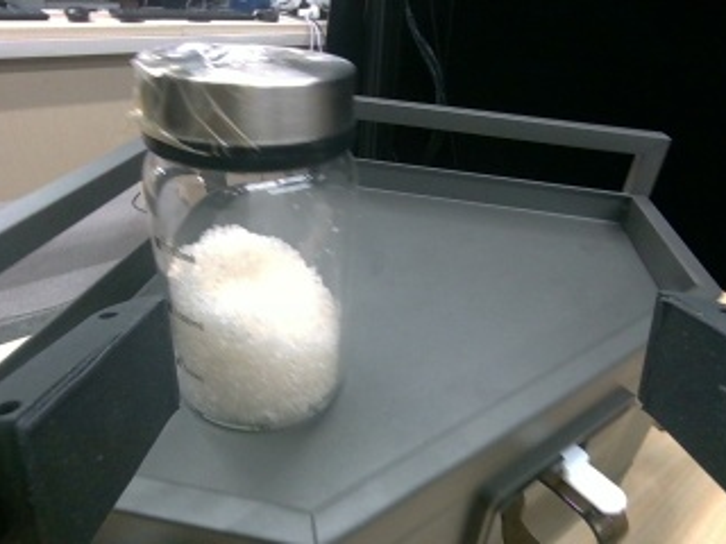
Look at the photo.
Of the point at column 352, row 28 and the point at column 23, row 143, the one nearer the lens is the point at column 352, row 28.
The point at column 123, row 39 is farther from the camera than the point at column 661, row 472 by 1.1 meters.
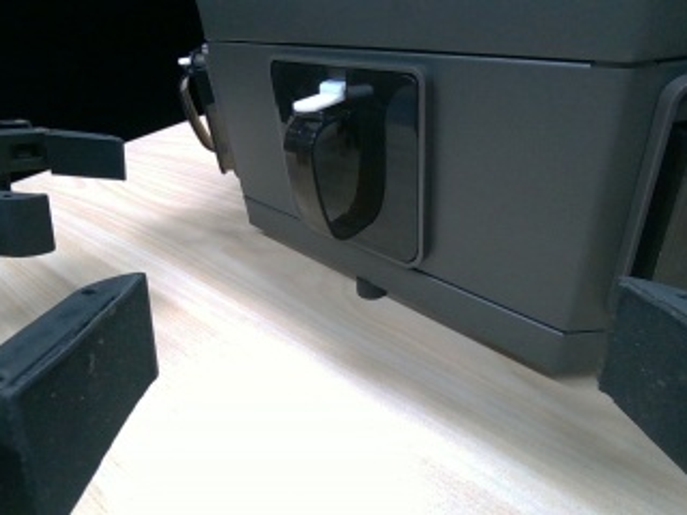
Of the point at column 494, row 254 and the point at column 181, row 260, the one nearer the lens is the point at column 494, row 254.
